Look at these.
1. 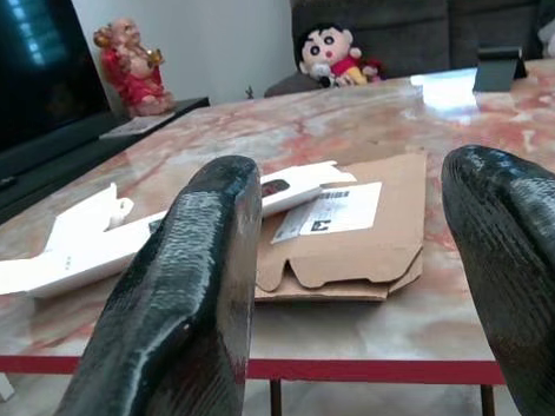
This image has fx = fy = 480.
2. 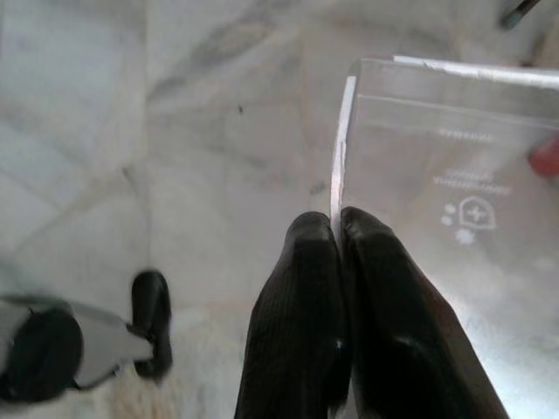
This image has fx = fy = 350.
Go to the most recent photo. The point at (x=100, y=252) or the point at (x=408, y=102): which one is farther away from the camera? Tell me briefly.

Farther: the point at (x=100, y=252)

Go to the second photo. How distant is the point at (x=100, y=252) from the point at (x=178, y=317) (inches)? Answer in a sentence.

My estimate is 8.0 in.

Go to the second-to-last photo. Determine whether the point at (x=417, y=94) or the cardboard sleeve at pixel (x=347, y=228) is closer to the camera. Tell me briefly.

Looks like the cardboard sleeve at pixel (x=347, y=228).

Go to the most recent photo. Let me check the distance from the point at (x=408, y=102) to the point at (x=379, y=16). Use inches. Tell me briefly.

Straight line: 31.6 in.

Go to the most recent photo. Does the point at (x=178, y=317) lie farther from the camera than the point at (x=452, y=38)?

No.

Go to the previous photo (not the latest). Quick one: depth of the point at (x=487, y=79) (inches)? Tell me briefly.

About 32.2 in.

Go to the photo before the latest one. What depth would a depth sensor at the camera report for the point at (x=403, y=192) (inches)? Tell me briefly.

18.0 in from the camera.

